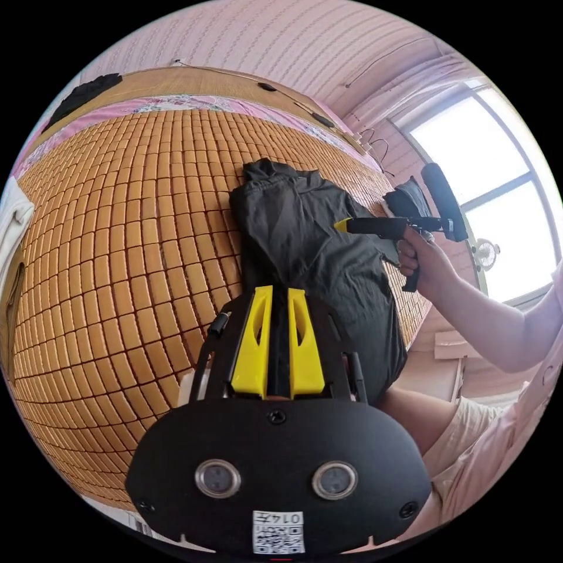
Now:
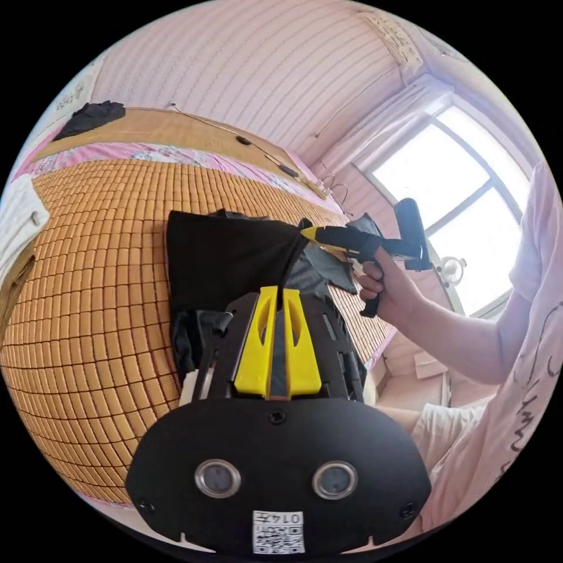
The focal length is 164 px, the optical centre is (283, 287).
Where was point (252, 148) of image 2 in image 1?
[278, 95]
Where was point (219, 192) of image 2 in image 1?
[252, 138]
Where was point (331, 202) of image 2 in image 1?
[370, 158]
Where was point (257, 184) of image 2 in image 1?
[294, 131]
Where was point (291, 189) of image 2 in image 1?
[329, 139]
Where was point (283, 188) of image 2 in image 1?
[321, 138]
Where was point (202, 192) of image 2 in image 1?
[231, 138]
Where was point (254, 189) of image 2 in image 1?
[291, 137]
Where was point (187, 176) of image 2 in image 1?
[208, 122]
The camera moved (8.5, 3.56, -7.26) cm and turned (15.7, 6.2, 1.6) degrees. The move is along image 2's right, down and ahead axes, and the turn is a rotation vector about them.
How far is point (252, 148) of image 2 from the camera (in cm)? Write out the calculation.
In image 1: (278, 95)
Lens distortion: too large to triangulate
Depth by eye: about 91.1 cm
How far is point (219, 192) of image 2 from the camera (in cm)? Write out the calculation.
In image 1: (252, 138)
Lens distortion: too large to triangulate
Depth by eye: about 46.9 cm
